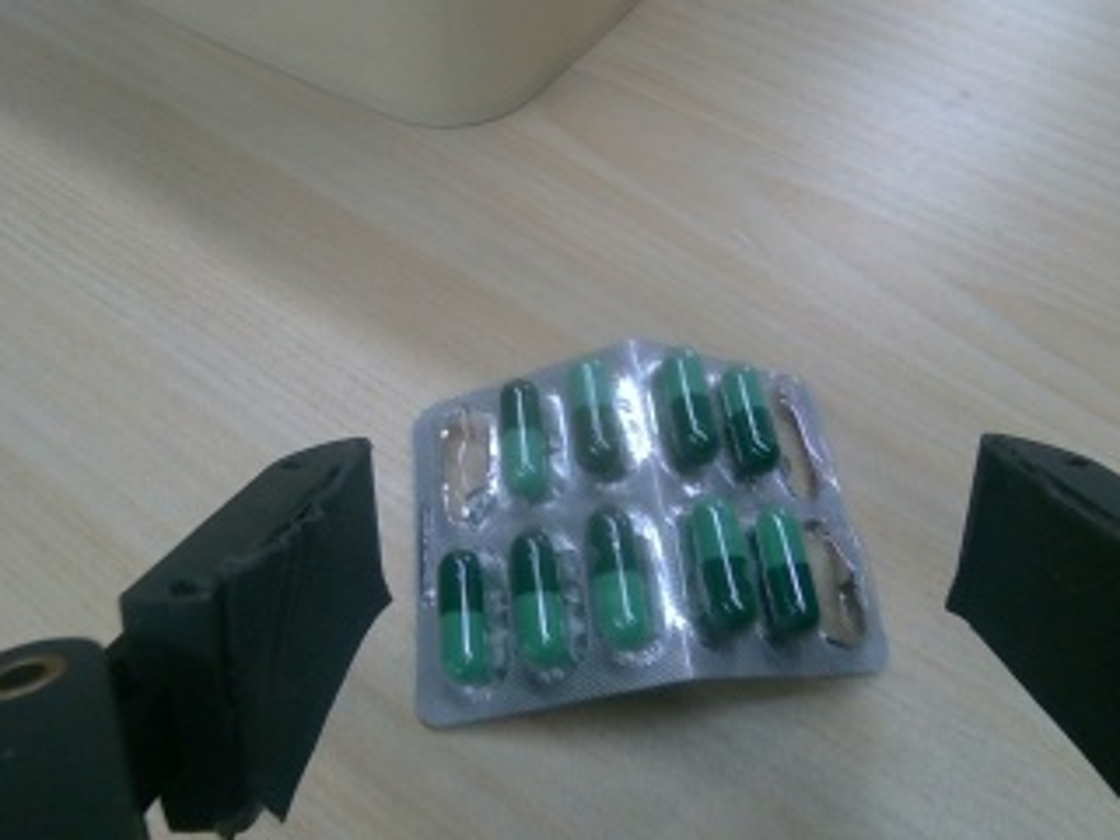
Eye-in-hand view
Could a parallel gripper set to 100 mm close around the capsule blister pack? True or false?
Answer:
True
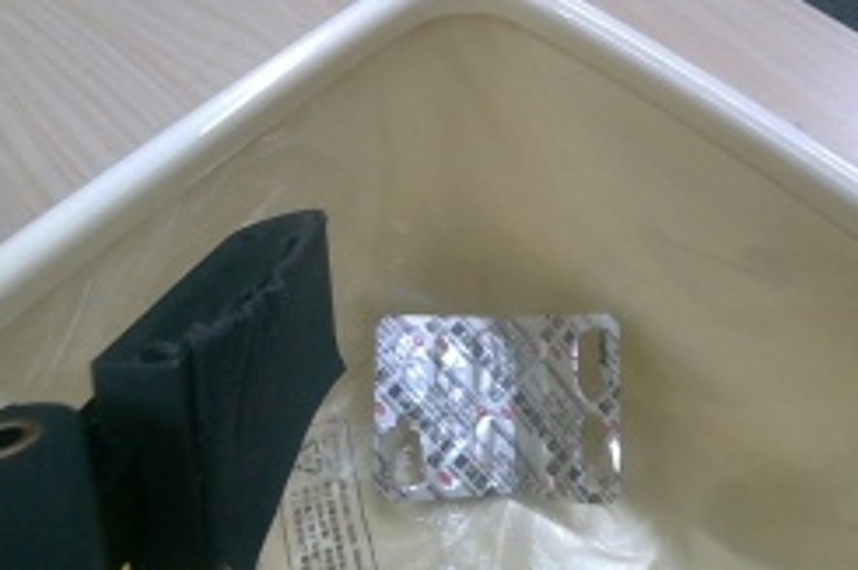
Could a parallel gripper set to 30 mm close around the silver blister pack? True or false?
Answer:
False
